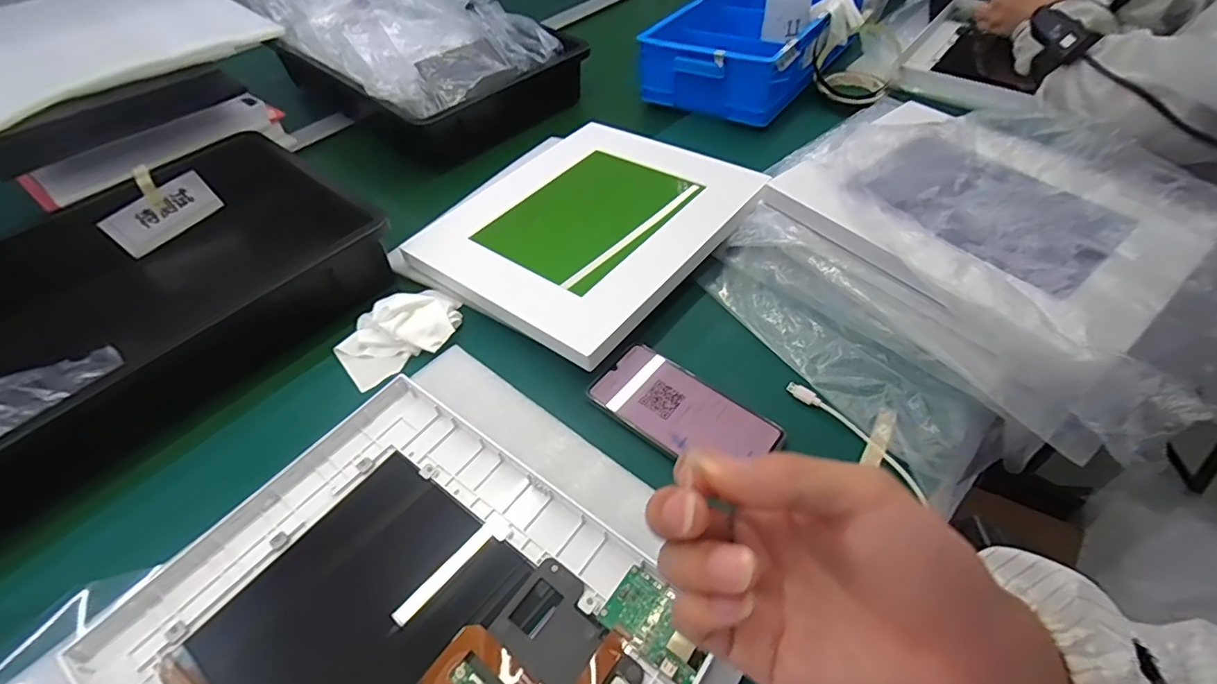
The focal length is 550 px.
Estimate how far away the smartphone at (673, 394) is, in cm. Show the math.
Opposite edges: (620, 356), (775, 450)
Actual size across the view ≈ 14.4 cm
Size in pixels = √((775 − 620)² + (450 − 356)²) = 181 px
Distance = focal length × actual size / size in pixels = 550 × 14.4 / 181 = 43.8 cm
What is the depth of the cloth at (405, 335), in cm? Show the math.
Opposite edges: (345, 370), (460, 303)
Actual size across the view ≈ 12.1 cm
Size in pixels = √((460 − 345)² + (370 − 303)²) = 133 px
Distance = focal length × actual size / size in pixels = 550 × 12.1 / 133 = 50.0 cm
